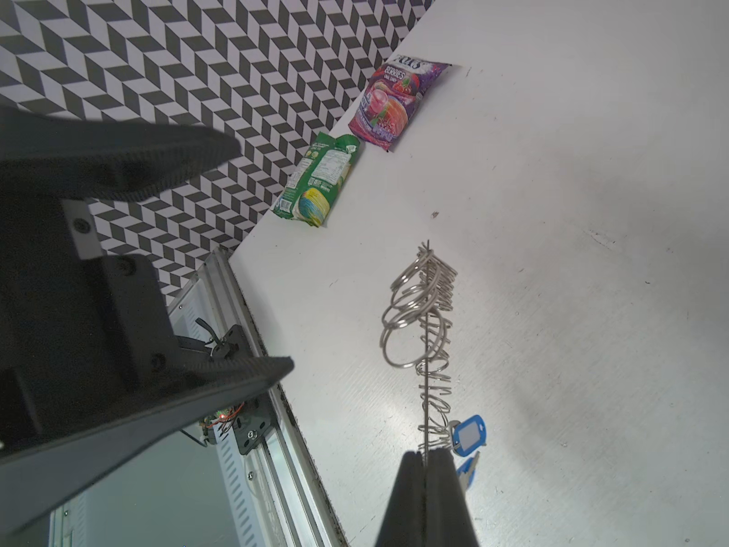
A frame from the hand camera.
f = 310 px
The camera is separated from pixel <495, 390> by 289mm.
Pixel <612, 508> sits 211mm from the camera.
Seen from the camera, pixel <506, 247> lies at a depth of 330mm.
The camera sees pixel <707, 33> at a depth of 283mm.
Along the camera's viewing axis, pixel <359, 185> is 504mm out.
